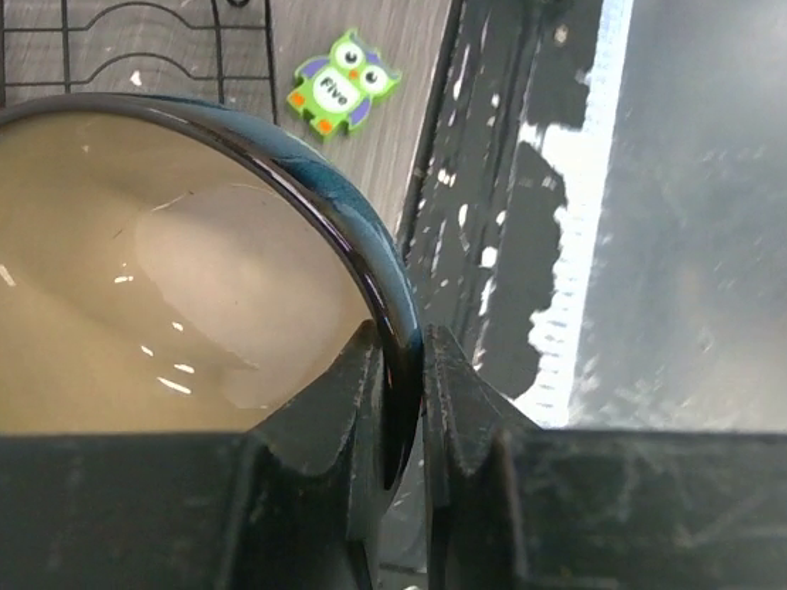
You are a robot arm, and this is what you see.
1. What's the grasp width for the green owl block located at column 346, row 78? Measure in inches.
2.6 inches
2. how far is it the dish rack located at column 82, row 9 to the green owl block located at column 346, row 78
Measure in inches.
7.0 inches
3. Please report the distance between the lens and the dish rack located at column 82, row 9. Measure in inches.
15.6 inches
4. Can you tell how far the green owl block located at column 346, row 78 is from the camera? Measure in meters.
0.406 meters
